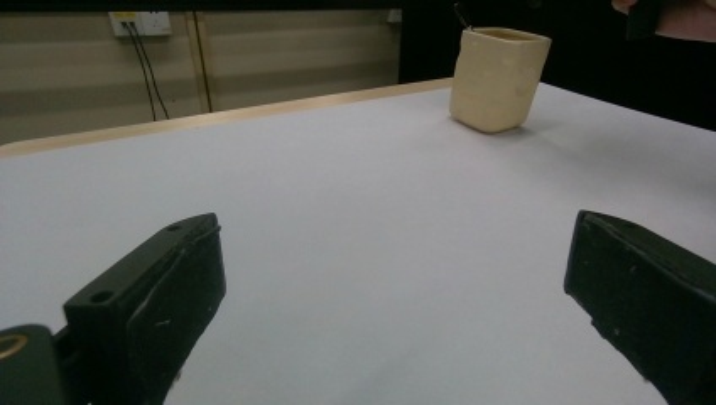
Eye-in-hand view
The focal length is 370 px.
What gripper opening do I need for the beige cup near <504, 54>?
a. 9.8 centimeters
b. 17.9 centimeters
a. 9.8 centimeters

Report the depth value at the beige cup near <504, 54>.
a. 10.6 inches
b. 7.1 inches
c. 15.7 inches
c. 15.7 inches

